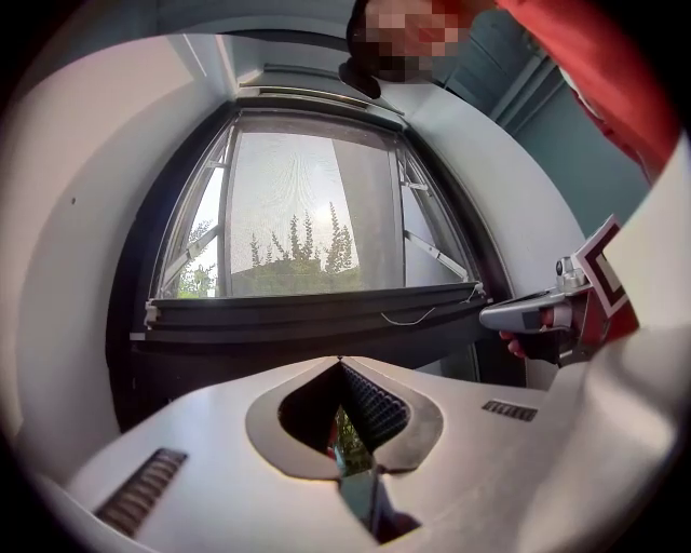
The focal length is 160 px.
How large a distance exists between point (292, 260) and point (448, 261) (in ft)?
1.68

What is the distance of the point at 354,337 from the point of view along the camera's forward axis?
21.2 cm

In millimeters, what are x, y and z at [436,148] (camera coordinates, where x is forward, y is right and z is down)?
(482, 354, -492)

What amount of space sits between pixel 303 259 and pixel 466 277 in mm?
516

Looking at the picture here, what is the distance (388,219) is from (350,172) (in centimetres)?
25.3

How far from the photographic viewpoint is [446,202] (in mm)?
422

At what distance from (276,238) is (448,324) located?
54.4 cm

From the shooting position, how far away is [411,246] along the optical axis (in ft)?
2.01

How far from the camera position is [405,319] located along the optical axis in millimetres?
242

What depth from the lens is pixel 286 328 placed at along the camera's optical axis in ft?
0.63

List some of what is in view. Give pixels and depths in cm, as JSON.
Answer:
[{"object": "screen", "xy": [314, 205], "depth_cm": 56.1}]

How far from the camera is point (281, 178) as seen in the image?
0.52 meters

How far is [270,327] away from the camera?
186 mm

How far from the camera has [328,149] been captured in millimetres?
564

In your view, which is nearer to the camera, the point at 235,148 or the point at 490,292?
the point at 490,292

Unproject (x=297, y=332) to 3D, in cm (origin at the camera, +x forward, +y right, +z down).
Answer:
(19.3, -5.8, 6.9)

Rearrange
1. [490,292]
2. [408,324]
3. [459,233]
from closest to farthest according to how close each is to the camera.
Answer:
[408,324] < [490,292] < [459,233]
